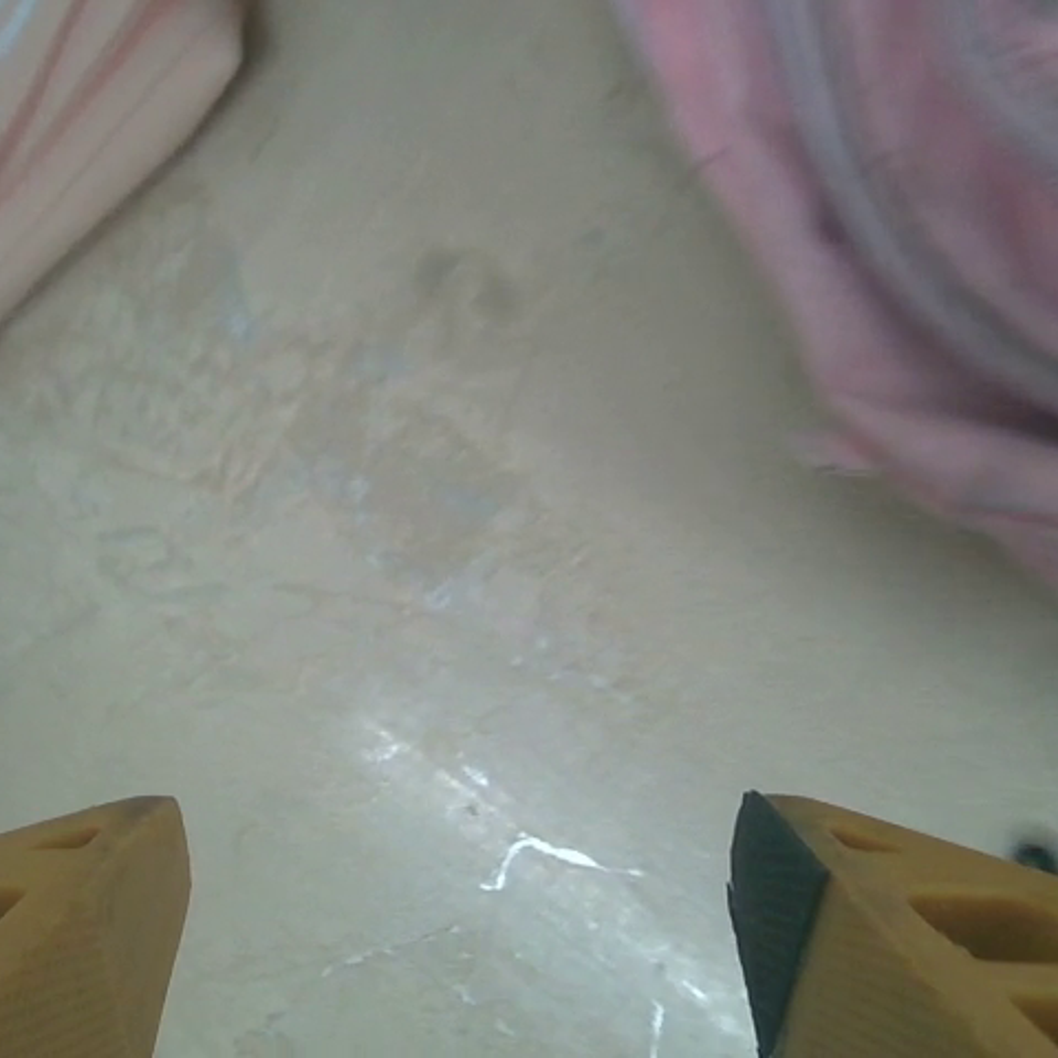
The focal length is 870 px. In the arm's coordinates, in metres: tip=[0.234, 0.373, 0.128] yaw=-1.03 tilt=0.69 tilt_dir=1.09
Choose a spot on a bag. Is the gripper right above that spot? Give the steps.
Bag: at (25, 115)
Going straight down, the gripper lands at: (665, 721)
Error right in the picture: about -0.184 m
Error up in the picture: about 0.175 m
Picture right, in the arm's axes = (cos(yaw), sin(yaw)) = (cos(-1.03), sin(-1.03)) = (0.515, -0.857)
Picture up, in the arm's axes = (-sin(yaw), cos(yaw)) = (0.857, 0.515)
Move = error right * picture right + error up * picture up = -0.184 * (0.515, -0.857) + 0.175 * (0.857, 0.515) = (0.055, 0.248) m
Goal = tip + move = (0.234, 0.373) + (0.055, 0.248) = (0.289, 0.621) m
Distance to move = sqrt(0.055^2 + 0.248^2) = 0.254 m
Lined up (within 0.02 m)? 0.254 >= 0.02, so no
